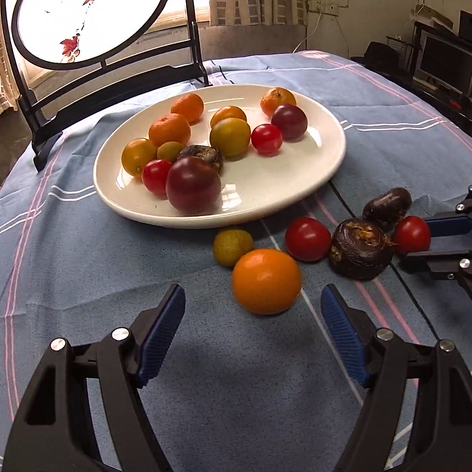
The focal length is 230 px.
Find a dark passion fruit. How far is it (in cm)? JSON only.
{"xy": [361, 250], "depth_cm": 13.2}
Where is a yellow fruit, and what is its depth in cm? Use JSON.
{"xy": [231, 244], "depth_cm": 14.1}
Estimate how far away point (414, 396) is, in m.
0.086
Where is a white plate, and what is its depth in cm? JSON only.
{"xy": [258, 185], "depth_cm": 19.3}
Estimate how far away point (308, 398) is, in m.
0.098
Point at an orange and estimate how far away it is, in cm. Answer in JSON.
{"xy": [267, 278], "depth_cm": 11.6}
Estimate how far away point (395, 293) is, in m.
0.135
